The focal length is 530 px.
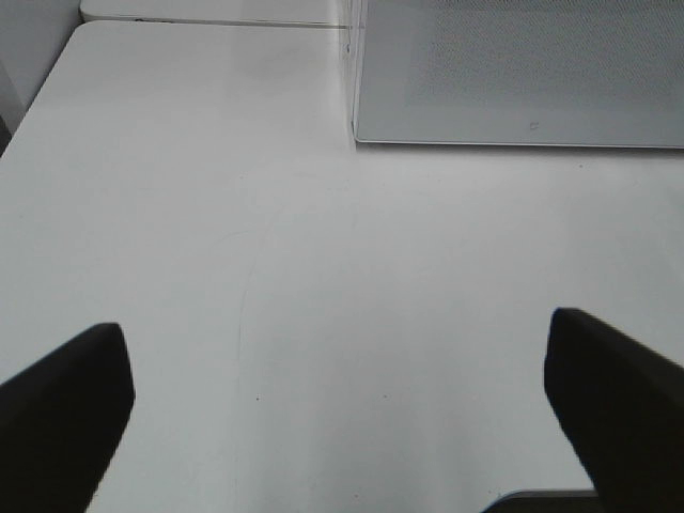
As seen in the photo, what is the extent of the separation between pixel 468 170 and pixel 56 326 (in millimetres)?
394

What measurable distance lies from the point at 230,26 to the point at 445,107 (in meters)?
0.350

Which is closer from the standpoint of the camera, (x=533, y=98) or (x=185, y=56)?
(x=533, y=98)

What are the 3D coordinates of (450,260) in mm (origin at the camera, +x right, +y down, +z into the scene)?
(97, 24, 461)

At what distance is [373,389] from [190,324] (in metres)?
0.151

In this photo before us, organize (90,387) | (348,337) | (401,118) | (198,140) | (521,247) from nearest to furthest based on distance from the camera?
1. (90,387)
2. (348,337)
3. (521,247)
4. (401,118)
5. (198,140)

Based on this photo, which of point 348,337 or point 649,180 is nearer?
point 348,337

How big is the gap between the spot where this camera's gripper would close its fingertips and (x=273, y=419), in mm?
270

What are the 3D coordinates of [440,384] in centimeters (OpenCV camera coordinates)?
(7.4, 11.1, 38.9)

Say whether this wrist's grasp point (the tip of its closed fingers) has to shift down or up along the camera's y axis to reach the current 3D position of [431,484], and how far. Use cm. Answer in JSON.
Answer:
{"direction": "down", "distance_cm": 13.1}

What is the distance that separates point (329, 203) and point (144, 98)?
26.1 centimetres

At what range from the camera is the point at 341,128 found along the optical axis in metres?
0.573

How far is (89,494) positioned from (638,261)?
18.80 inches

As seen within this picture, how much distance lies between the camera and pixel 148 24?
698 millimetres

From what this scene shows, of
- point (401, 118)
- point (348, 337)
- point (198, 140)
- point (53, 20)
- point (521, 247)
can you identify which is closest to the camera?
point (348, 337)

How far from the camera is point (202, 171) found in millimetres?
524

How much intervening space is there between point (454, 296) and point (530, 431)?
115 mm

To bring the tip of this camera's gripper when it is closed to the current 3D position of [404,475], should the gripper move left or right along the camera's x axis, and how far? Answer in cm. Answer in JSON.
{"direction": "right", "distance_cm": 4.2}

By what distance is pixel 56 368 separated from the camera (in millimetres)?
95

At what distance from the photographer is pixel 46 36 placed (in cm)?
62.3

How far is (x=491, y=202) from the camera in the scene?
0.507 meters

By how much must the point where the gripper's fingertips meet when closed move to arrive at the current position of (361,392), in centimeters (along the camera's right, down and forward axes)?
(1.6, 8.4, 26.1)

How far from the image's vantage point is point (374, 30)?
17.45 inches

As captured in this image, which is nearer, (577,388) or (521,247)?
(577,388)

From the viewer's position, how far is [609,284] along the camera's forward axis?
0.448 meters

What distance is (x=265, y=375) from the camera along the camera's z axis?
0.388 m

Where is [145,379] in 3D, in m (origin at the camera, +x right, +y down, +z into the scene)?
(-0.140, 0.106, 0.384)
